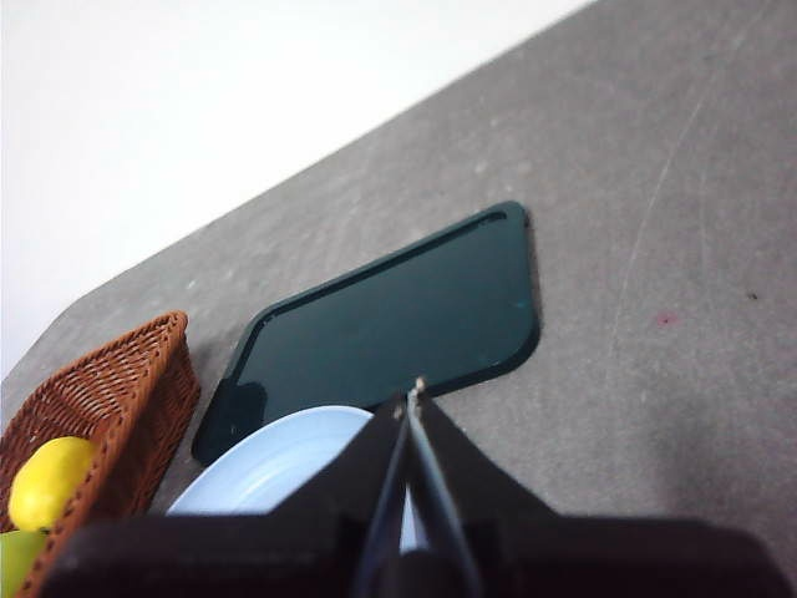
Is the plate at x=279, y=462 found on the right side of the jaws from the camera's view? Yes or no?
no
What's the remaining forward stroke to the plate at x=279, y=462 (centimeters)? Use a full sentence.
Depth-wise, along the approach, the plate at x=279, y=462 lies in front of the fingers by 16.7 centimetres.
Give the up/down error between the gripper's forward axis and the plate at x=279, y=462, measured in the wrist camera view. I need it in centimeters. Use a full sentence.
To line the gripper up with the plate at x=279, y=462 in its own frame, it must move 13.7 centimetres down.
